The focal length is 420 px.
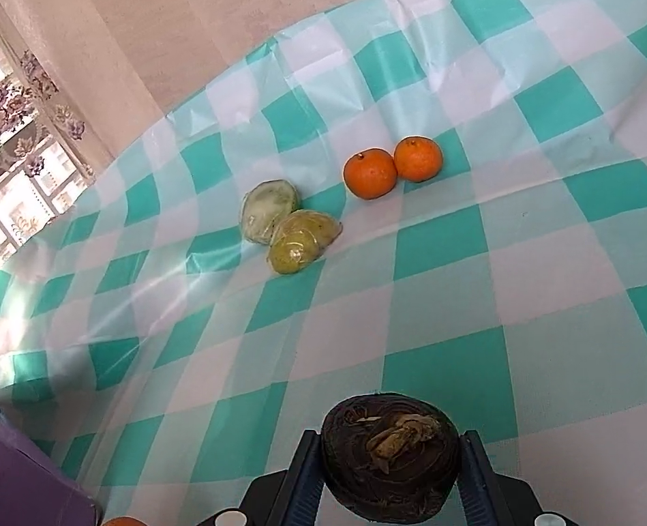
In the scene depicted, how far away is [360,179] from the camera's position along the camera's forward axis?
13.31 inches

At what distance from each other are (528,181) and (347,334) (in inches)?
6.06

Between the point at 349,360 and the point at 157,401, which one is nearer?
the point at 349,360

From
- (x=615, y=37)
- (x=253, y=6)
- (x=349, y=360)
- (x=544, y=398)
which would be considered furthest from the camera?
(x=253, y=6)

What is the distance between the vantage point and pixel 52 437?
37.4cm

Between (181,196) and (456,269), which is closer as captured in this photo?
(456,269)

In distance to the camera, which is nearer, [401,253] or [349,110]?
[401,253]

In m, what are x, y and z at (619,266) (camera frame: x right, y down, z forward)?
(0.131, -0.004, 0.155)

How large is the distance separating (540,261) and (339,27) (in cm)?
31.0

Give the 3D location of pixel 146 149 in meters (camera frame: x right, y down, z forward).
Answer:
(-0.225, -0.149, 0.486)

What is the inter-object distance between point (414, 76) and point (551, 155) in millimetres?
152

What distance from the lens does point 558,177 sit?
235 millimetres

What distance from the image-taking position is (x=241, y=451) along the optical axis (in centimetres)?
19.6

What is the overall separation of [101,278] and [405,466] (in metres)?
0.437

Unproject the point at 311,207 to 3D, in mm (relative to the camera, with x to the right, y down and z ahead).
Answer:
(-12, -52, 397)

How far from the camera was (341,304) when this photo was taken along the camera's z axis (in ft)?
0.816

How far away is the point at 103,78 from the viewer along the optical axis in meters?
0.896

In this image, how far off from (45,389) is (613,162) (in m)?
0.551

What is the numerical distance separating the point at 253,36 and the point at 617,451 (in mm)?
1049

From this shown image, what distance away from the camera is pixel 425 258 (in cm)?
24.1

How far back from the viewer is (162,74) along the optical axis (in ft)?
2.865

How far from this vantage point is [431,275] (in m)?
0.225

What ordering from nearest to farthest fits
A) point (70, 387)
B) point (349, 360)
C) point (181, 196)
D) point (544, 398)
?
point (544, 398)
point (349, 360)
point (70, 387)
point (181, 196)
